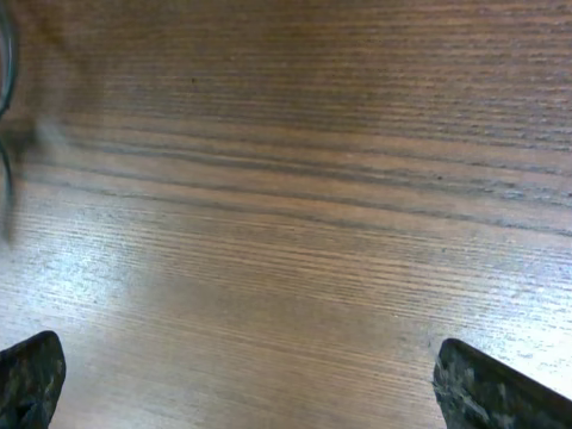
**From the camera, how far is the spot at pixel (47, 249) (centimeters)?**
That's 20.2 cm.

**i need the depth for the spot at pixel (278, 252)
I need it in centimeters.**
Estimated at 16.9 cm.

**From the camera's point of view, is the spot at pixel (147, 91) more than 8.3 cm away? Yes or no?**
yes

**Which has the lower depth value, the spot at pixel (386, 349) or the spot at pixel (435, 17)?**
the spot at pixel (435, 17)

